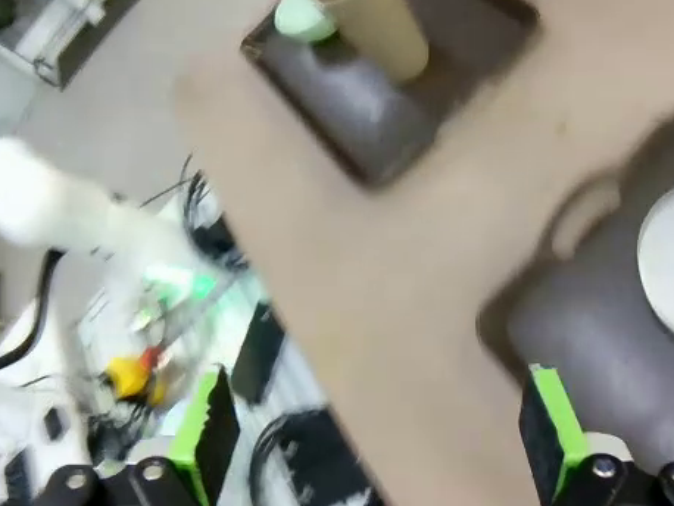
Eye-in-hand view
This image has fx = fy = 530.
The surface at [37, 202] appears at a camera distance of 0.613 metres.
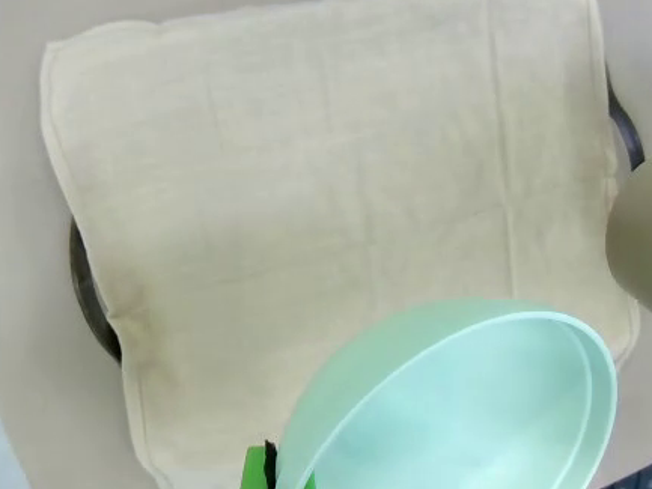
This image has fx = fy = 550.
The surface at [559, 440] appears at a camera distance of 0.174 metres.
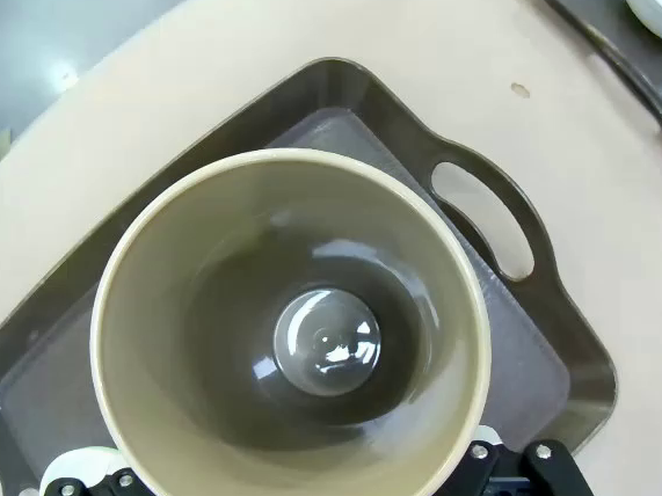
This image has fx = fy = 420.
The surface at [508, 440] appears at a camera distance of 0.222 metres.
